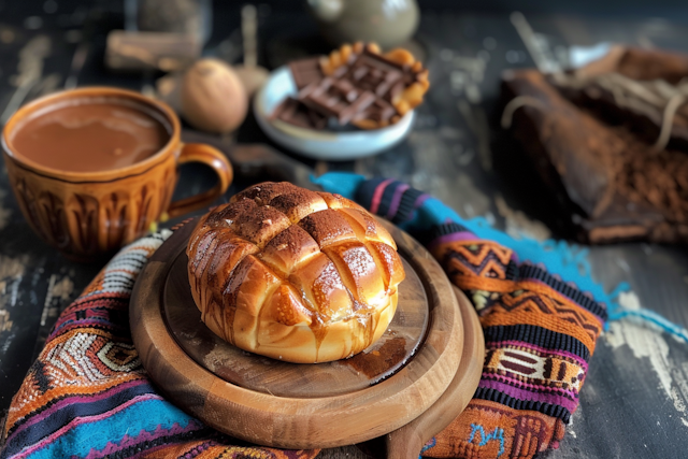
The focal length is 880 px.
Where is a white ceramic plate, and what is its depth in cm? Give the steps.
Position in the image: (320, 138)
Opposite edges: (254, 105), (387, 148)
Size in pixels = √((387 - 254)² + (148 - 105)²) = 140 px
Actual size ≈ 10.3 cm
Distance = focal length · actual size / size in pixels = 880 · 10.3 / 140 = 64.7 cm
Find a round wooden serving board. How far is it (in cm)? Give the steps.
Position in the image: (311, 388)
Opposite edges: (140, 353), (478, 372)
Size in pixels = √((478 - 140)² + (372 - 353)²) = 339 px
Actual size ≈ 17.4 cm
Distance = focal length · actual size / size in pixels = 880 · 17.4 / 339 = 45.2 cm
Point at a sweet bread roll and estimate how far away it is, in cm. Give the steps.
Position in the image: (294, 273)
Opposite edges: (186, 252), (395, 295)
Size in pixels = √((395 - 186)² + (295 - 252)²) = 213 px
Actual size ≈ 10.8 cm
Distance = focal length · actual size / size in pixels = 880 · 10.8 / 213 = 44.6 cm
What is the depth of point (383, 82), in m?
0.65
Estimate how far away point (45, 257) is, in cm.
56.8
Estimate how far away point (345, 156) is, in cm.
65.8
